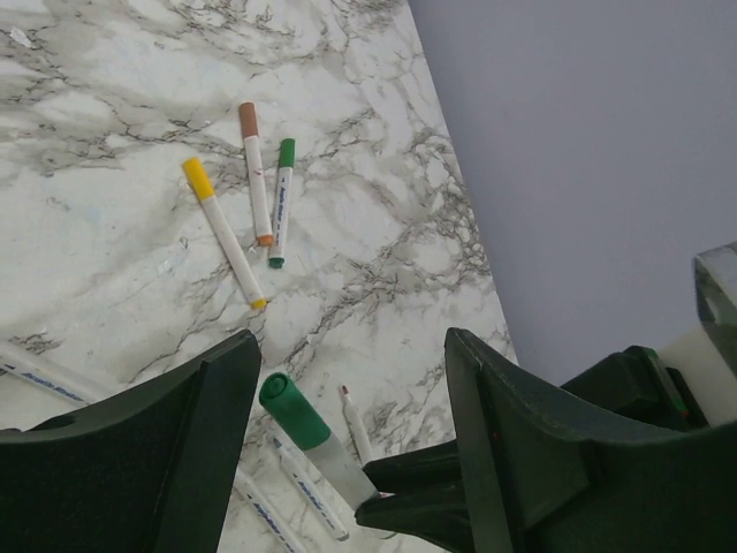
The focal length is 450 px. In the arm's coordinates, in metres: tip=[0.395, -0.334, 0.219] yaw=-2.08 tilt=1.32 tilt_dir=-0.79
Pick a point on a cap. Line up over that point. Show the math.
Cap: at (280, 396)
Going straight down, the gripper lands at: (119, 382)
Offset right in the image: about -0.015 m, ignoring height (the point only appears right of the landing spot because of the viewpoint)
Offset up in the image: about -0.019 m
Image right, in the arm's axes = (cos(yaw), sin(yaw)) = (cos(-2.08), sin(-2.08)) = (-0.487, -0.873)
Image up, in the arm's axes = (-sin(yaw), cos(yaw)) = (0.873, -0.487)
Move = offset right * image right + offset up * image up = -0.015 * (-0.487, -0.873) + (-0.019) * (0.873, -0.487) = (-0.009, 0.022) m
Goal = tip + move = (0.395, -0.334) + (-0.009, 0.022) = (0.386, -0.312) m
Distance to move = sqrt((-0.009)^2 + 0.022^2) = 0.024 m
Already lined up (within 0.02 m)? 0.024 >= 0.02, so no
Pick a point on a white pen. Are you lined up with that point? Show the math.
White pen: at (305, 486)
Going straight down, the gripper lands at: (119, 382)
Offset right in the image: about 0.149 m
Offset up in the image: about -0.070 m
Image right, in the arm's axes = (cos(yaw), sin(yaw)) = (cos(-2.08), sin(-2.08)) = (-0.487, -0.873)
Image up, in the arm's axes = (-sin(yaw), cos(yaw)) = (0.873, -0.487)
Move = offset right * image right + offset up * image up = 0.149 * (-0.487, -0.873) + (-0.070) * (0.873, -0.487) = (-0.134, -0.096) m
Goal = tip + move = (0.395, -0.334) + (-0.134, -0.096) = (0.261, -0.430) m
Distance to move = sqrt((-0.134)^2 + (-0.096)^2) = 0.165 m
Lined up (within 0.02 m)? 0.165 >= 0.02, so no
